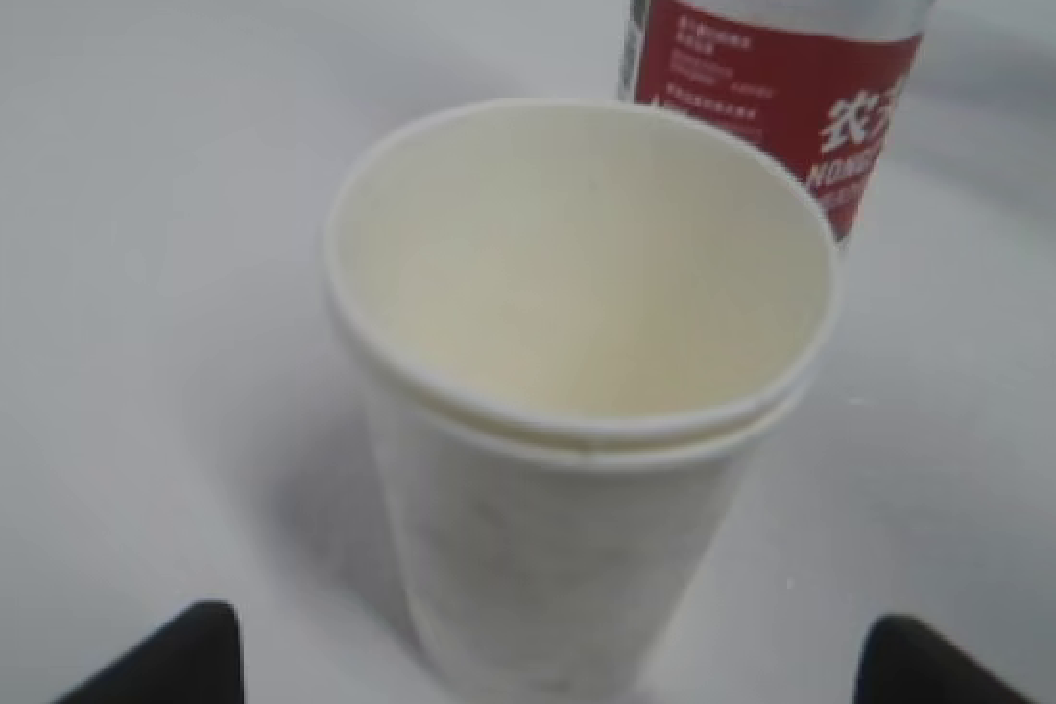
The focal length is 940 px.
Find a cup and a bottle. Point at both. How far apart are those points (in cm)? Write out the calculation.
Cup: pixel (586, 292), depth ≈ 16.4 cm
Bottle: pixel (795, 62), depth ≈ 17.5 cm
Difference across the image ≈ 5.9 cm
Depth difference = 17.5 − 16.4 = 1.1 cm
Distance = √(difference across the image² + depth difference²) = √(5.9² + 1.1²) = 6.0 cm
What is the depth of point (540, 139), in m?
0.151
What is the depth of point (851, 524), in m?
0.196
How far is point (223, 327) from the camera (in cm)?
23.1
